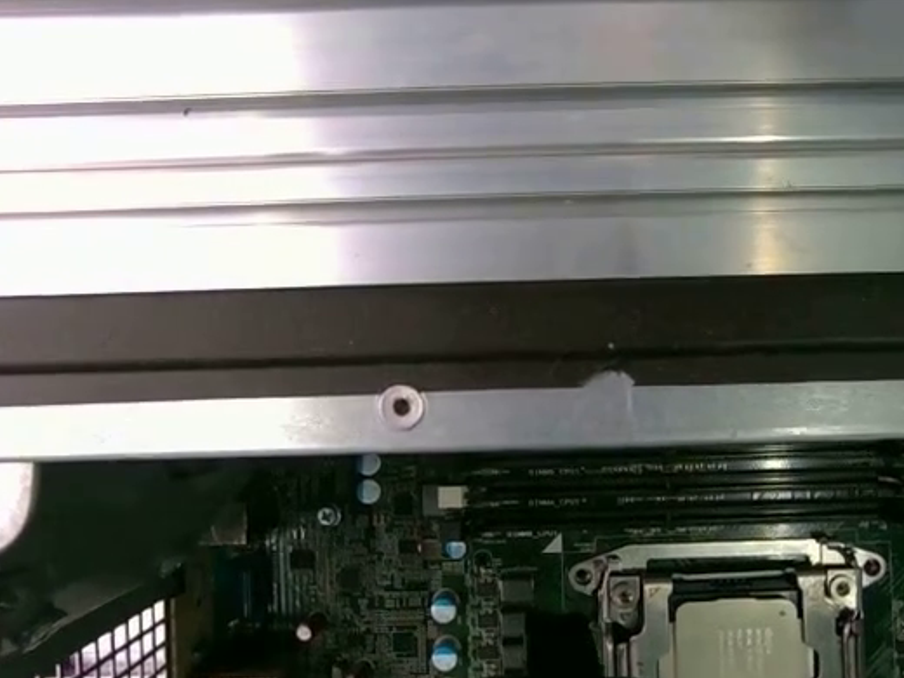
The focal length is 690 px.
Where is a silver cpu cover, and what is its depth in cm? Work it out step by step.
Pixel: (724, 562)
Endpoints: (594, 615), (861, 634)
Size in the image = √((861 - 594)² + (634 - 615)²) = 268 px
Actual size ≈ 8.5 cm
Depth = focal length · actual size / size in the image = 690 · 8.5 / 268 = 21.9 cm
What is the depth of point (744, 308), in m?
0.075
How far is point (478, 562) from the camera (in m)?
0.222
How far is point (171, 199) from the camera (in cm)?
24.8
